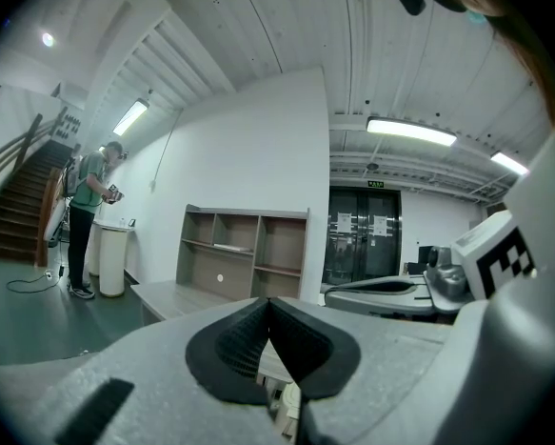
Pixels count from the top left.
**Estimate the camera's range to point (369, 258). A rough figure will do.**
304 cm

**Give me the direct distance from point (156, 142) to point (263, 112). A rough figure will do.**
178 cm

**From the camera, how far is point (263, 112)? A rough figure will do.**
107 cm

